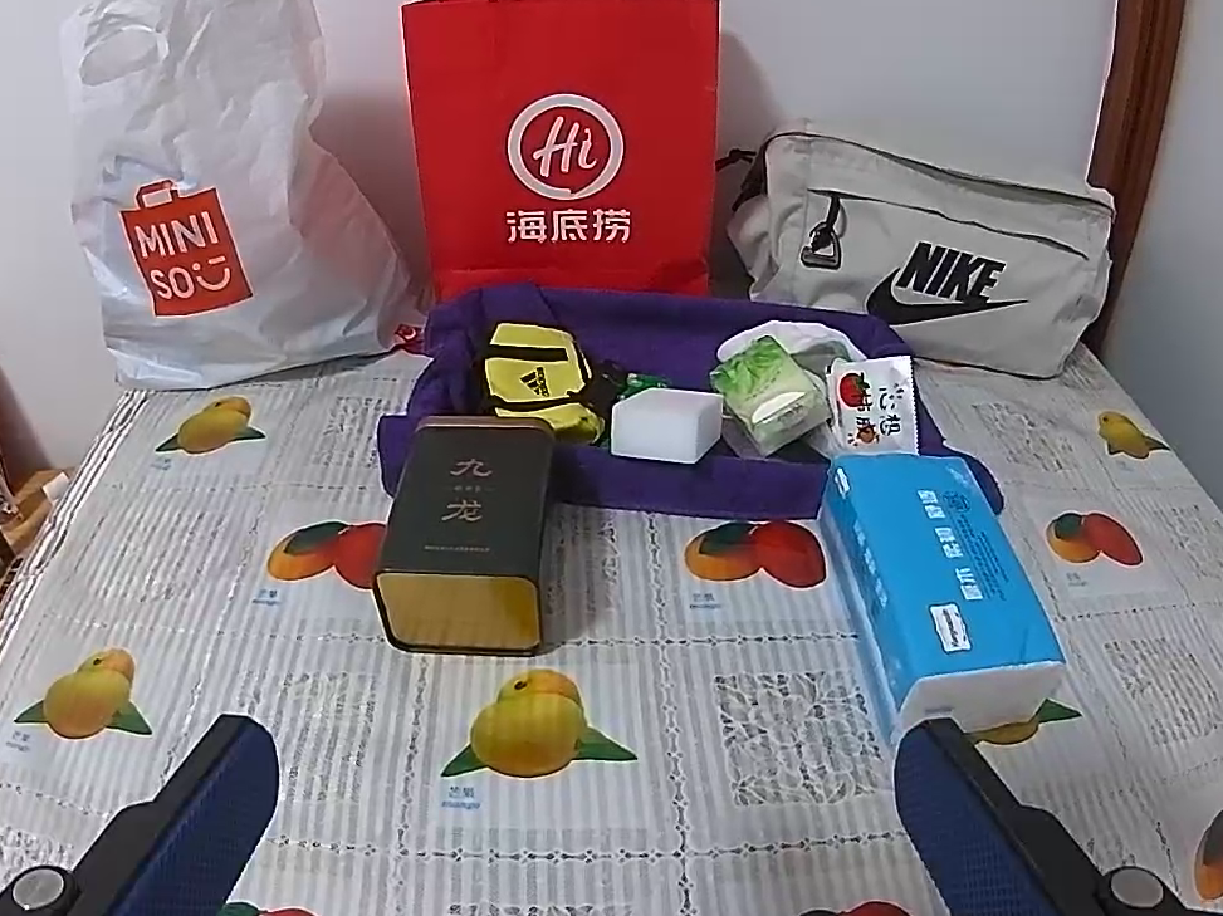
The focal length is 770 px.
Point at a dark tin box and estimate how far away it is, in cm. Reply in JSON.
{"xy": [469, 534], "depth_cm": 36.4}
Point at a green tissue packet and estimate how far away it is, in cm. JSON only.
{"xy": [771, 390], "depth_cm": 49.7}
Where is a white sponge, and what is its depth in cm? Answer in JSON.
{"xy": [666, 427], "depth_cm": 42.6}
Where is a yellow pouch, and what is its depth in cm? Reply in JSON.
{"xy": [532, 377], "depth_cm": 51.6}
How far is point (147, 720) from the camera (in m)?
0.346
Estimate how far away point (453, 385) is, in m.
0.507
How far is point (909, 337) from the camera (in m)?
0.592
